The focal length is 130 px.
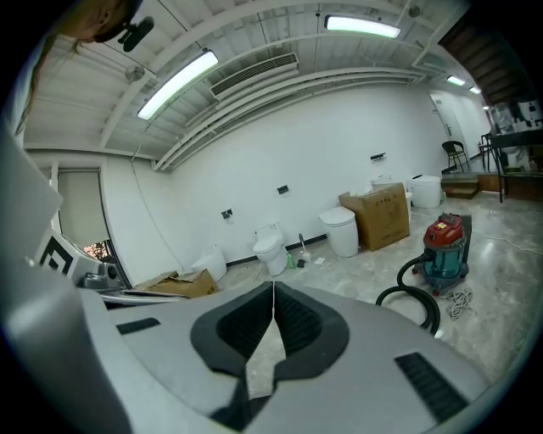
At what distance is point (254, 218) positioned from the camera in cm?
229.0

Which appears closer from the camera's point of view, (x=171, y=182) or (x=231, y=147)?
(x=231, y=147)

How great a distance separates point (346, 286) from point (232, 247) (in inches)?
81.95

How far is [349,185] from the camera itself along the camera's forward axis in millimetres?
1931

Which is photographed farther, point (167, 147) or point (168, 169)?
point (168, 169)

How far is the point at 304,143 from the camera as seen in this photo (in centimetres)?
193.4

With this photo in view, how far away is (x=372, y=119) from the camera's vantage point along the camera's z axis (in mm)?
1633

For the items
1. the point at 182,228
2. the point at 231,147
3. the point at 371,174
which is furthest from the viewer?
the point at 182,228

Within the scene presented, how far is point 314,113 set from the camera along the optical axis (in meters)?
1.802

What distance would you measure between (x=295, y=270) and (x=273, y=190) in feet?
4.336

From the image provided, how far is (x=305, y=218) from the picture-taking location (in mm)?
2155

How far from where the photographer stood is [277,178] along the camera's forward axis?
210.8 centimetres

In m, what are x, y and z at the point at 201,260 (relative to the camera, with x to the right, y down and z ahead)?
(-1.245, 0.730, 2.012)

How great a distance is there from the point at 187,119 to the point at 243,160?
51.47 inches

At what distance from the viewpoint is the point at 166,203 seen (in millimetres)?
2172

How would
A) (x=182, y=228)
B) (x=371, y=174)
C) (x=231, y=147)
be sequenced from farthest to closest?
(x=182, y=228)
(x=231, y=147)
(x=371, y=174)

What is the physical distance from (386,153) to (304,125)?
155.9cm

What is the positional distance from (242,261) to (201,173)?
1.961 m

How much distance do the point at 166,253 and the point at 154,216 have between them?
28.14 inches

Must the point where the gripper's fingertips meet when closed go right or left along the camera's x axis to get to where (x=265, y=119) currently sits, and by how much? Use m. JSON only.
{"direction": "left", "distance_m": 0.136}

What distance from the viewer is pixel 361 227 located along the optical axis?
4.586 ft

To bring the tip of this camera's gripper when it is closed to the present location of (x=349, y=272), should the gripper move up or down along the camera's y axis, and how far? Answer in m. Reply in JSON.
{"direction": "down", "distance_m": 0.489}

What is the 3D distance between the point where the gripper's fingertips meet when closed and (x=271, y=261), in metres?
1.595

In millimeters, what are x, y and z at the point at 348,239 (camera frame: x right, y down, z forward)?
(834, 231, 1304)

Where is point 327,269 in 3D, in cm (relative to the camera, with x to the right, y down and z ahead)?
(61.1, 57.3, 134.5)

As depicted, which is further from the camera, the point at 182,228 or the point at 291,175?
the point at 182,228

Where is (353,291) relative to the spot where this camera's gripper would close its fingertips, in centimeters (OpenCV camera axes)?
(67.6, 55.3, 78.3)
